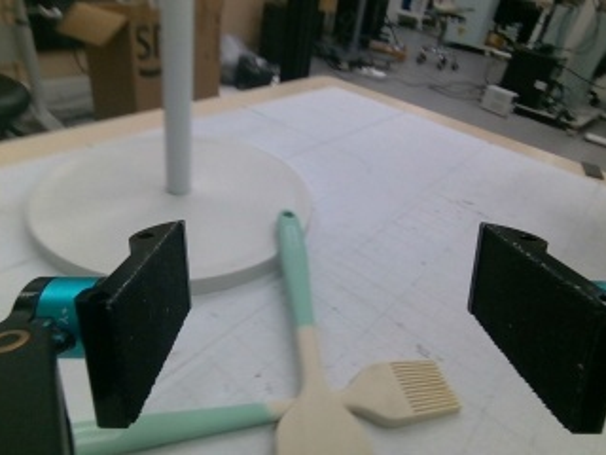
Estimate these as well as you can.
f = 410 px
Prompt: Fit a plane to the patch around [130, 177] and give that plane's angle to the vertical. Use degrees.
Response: 89

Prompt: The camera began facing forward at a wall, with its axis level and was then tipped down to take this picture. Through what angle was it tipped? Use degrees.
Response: 34

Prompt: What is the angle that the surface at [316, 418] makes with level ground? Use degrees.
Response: 21

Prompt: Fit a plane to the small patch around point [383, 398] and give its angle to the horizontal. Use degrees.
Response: 11

